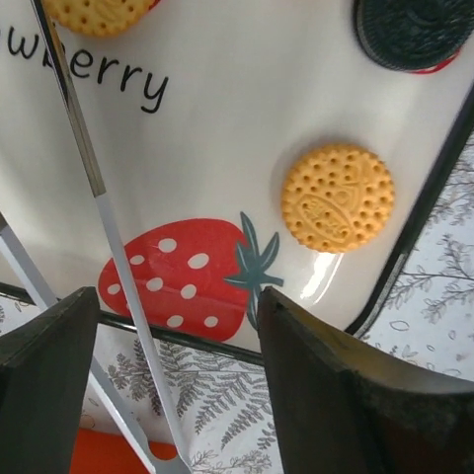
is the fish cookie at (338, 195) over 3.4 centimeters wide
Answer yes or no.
Yes.

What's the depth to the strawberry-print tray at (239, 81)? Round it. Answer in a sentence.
The strawberry-print tray at (239, 81) sits about 18 centimeters away.

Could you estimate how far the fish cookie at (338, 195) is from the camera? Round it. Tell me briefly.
Depth: 18 centimeters.

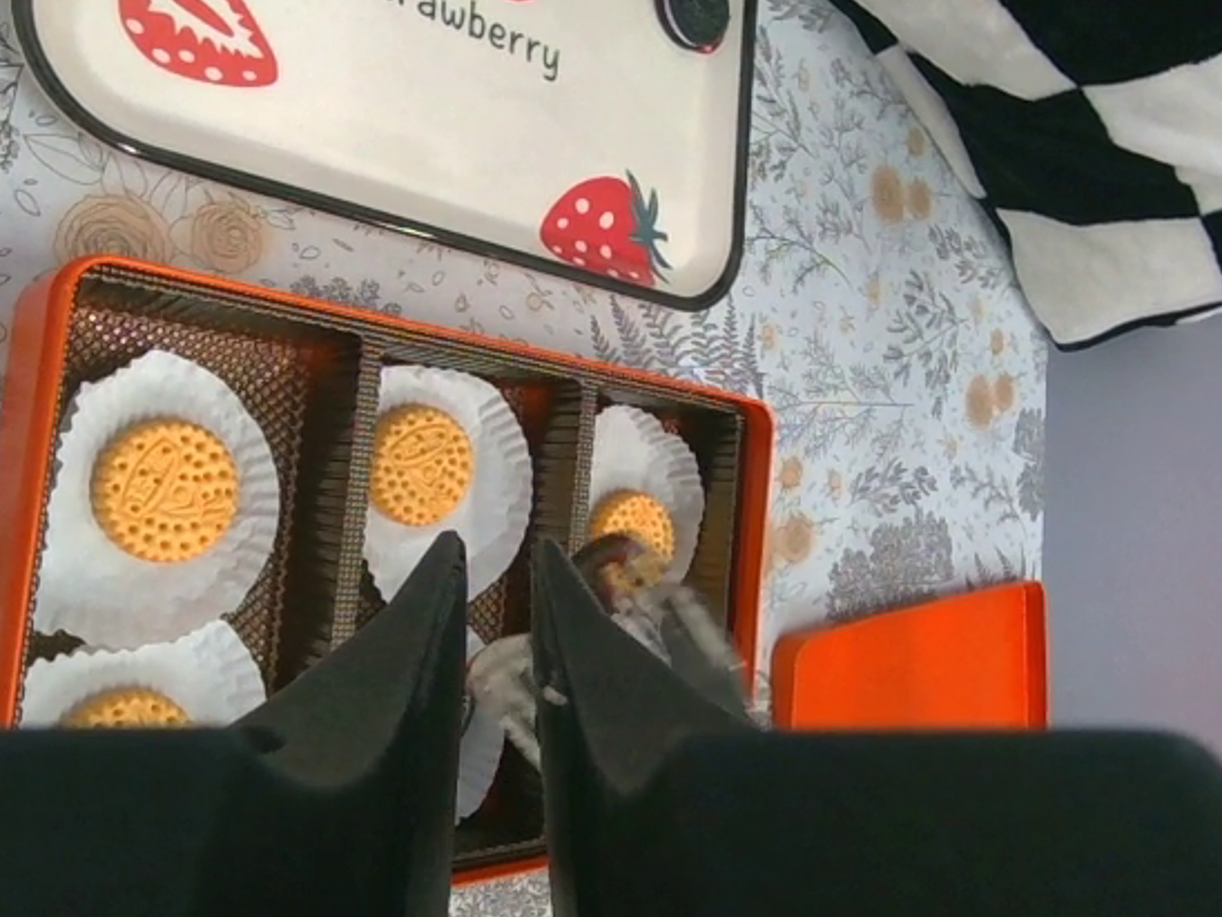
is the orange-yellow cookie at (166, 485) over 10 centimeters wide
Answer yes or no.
No.

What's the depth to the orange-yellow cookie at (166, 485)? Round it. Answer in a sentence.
The orange-yellow cookie at (166, 485) sits about 32 centimeters away.

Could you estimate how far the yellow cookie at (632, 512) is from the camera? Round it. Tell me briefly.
Depth: 46 centimeters.

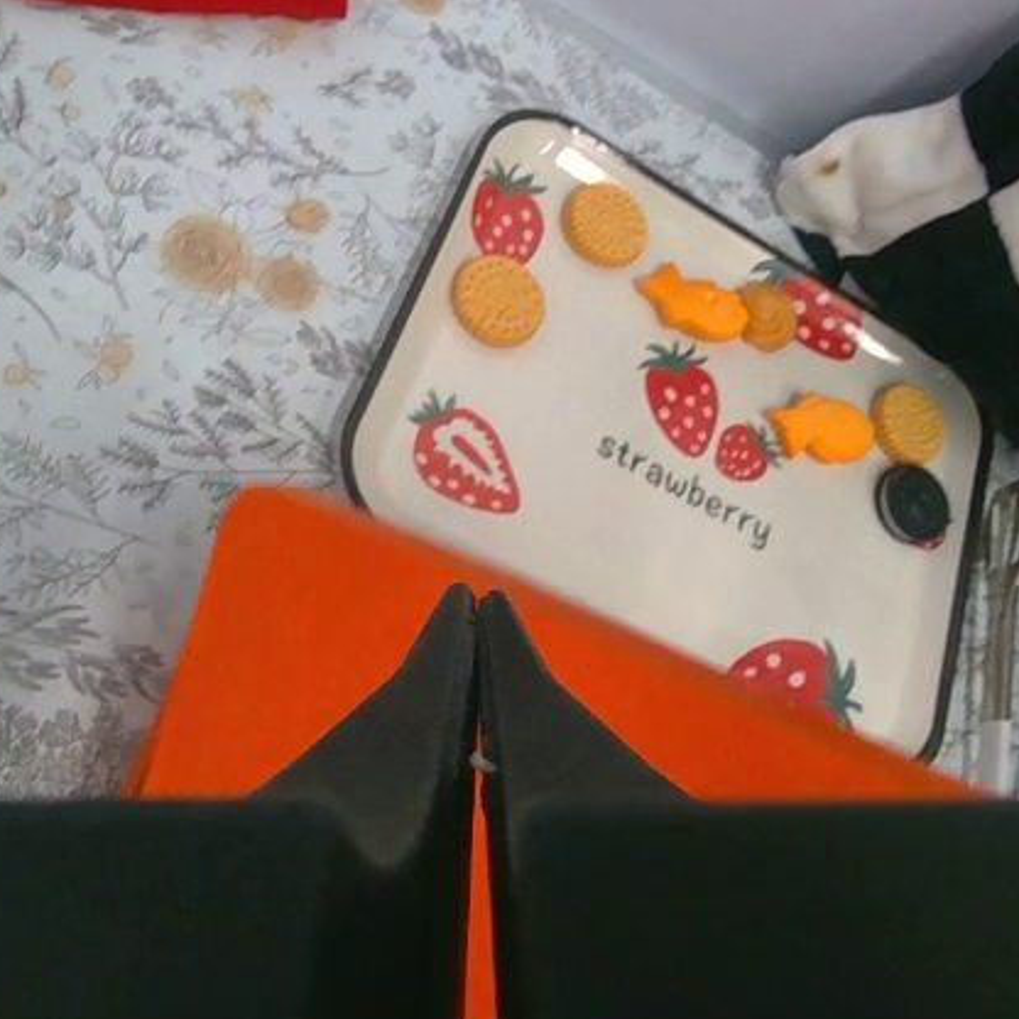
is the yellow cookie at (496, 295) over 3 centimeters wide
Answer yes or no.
Yes.

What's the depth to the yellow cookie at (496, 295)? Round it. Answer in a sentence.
The yellow cookie at (496, 295) sits about 53 centimeters away.

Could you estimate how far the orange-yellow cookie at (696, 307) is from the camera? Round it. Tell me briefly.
Depth: 58 centimeters.

